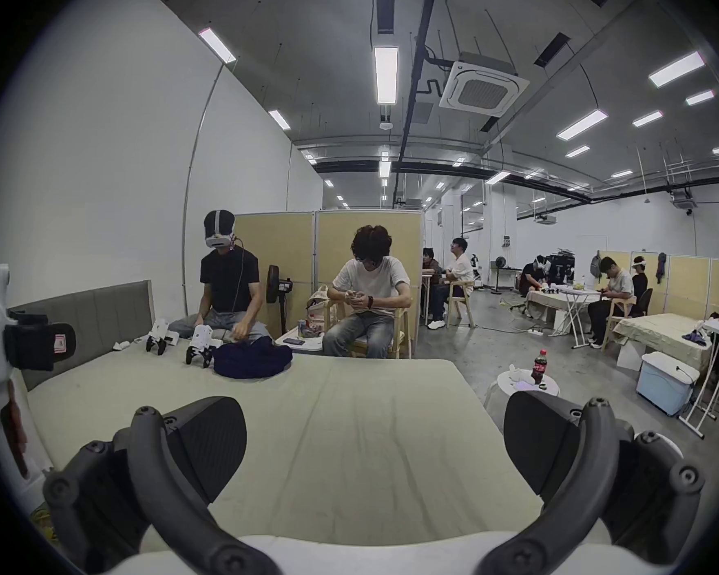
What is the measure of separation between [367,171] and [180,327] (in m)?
6.500

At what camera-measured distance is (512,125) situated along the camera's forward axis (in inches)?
148.09

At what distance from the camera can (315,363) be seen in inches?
43.32

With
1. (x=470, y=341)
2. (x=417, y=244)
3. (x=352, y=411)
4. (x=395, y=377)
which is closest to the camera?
(x=352, y=411)

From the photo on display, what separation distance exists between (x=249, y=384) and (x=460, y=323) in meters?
3.295

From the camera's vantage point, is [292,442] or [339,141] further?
[339,141]

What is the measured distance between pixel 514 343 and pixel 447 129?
676.6 cm

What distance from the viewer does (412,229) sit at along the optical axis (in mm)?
1963

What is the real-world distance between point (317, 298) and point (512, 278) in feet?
23.213

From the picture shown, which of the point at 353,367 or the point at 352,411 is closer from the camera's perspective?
the point at 352,411

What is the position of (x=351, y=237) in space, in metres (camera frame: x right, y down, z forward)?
(-0.077, -0.455, 2.102)

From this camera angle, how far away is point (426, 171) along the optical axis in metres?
6.144

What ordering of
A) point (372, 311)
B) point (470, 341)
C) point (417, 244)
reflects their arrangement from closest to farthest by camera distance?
point (372, 311), point (417, 244), point (470, 341)

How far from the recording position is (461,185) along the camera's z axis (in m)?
6.727

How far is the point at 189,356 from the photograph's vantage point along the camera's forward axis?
0.953 metres

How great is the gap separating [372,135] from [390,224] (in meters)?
6.175

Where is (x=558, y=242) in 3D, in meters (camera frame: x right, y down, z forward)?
(6.639, -1.511, 5.799)

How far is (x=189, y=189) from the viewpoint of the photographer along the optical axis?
1592mm

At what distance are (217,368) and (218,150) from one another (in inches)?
85.46

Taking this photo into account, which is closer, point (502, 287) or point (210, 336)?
point (210, 336)

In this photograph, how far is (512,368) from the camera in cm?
93.6

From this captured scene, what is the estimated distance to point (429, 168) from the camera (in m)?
6.099

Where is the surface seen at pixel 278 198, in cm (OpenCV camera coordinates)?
(-132.5, -143.5, 347.2)
